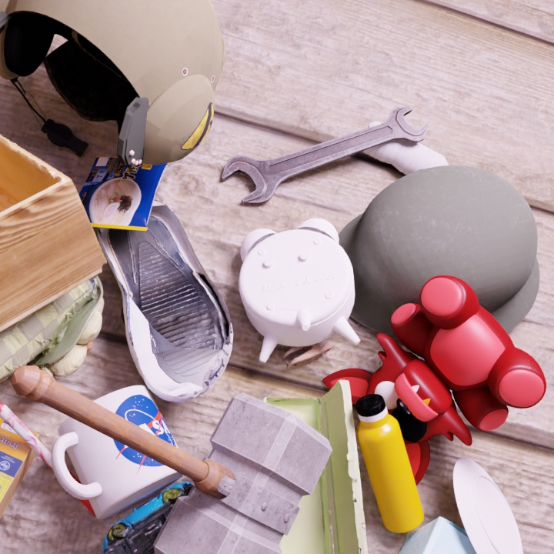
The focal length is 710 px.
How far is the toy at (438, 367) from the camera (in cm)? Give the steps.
Opposite edges: (412, 474), (537, 361)
Real size ≈ 17.5 cm
Size in pixels = √((537 - 412)² + (474 - 361)²) = 169 px
Depth = focal length · real size / size in pixels = 710 · 17.5 / 169 = 73.5 cm
